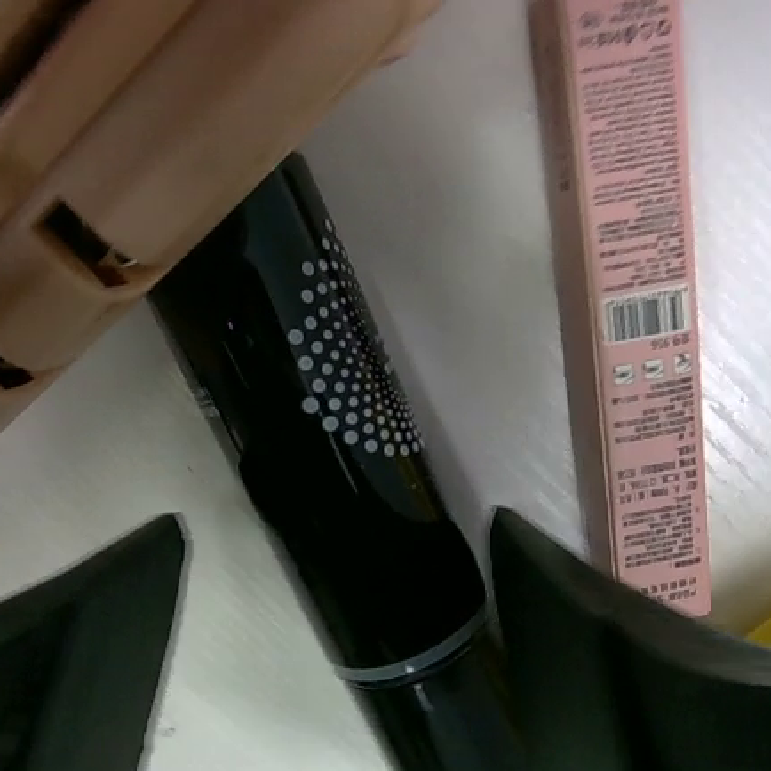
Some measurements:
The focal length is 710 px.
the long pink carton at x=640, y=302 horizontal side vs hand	right
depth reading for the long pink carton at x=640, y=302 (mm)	137
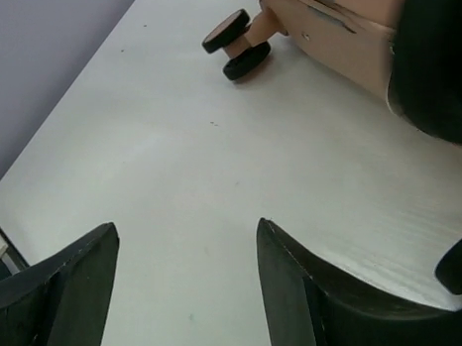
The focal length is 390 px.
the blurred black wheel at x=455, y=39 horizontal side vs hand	right
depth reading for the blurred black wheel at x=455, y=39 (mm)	133
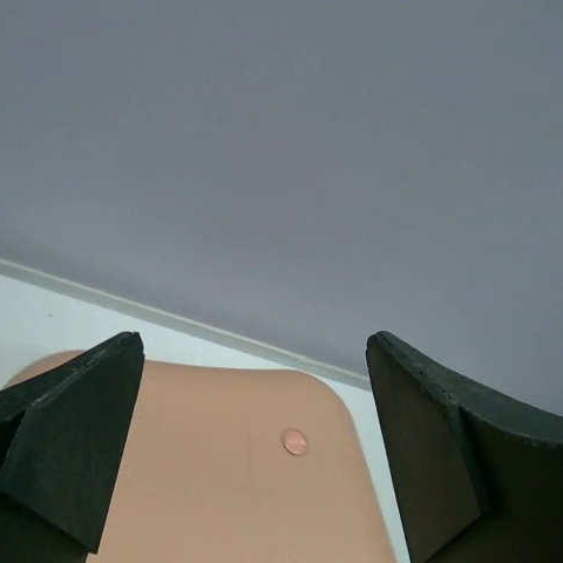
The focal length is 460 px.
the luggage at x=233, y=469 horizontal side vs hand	left
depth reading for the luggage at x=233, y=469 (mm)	401
